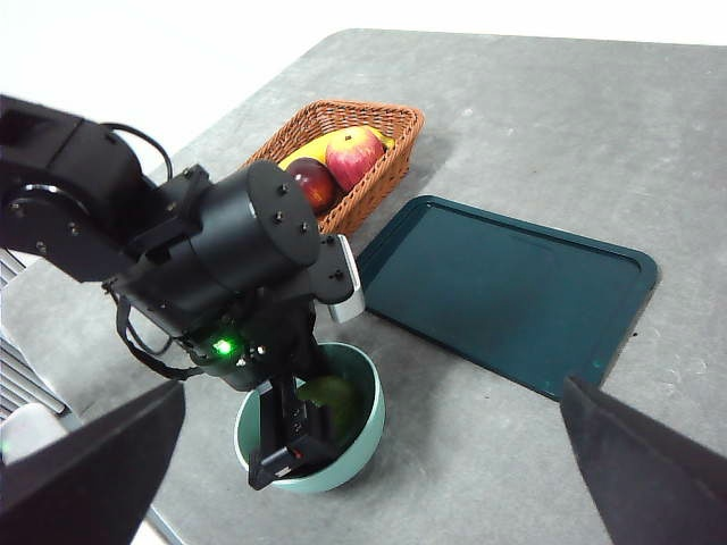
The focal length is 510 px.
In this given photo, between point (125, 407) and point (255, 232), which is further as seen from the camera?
point (255, 232)

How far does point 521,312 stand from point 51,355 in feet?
1.73

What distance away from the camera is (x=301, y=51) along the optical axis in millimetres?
1139

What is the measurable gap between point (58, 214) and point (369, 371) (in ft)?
0.78

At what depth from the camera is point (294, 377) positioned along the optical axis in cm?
36.2

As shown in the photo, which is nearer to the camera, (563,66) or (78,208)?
(78,208)

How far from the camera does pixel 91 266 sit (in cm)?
26.2

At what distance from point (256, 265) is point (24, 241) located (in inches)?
4.25

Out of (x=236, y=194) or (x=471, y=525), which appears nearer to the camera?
(x=236, y=194)

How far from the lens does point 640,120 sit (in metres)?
0.59

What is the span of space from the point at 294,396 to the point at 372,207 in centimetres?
31.3

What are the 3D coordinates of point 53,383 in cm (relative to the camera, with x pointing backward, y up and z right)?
(-56.4, -12.3, -34.9)

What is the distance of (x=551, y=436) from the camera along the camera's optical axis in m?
0.38

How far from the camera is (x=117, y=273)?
0.872ft

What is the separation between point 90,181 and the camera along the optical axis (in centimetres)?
23.3

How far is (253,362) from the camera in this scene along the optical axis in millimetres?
326

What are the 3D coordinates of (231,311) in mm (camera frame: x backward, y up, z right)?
(-304, -24, -84)

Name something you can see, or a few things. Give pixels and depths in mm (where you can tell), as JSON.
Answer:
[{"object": "wicker basket", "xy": [382, 172], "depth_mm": 564}, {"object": "desk", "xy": [545, 136], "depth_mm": 625}, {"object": "dark green tray", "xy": [501, 291], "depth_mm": 478}, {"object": "dark maroon fruit", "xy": [307, 178]}, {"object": "red-orange fruit", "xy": [353, 152], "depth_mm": 579}]
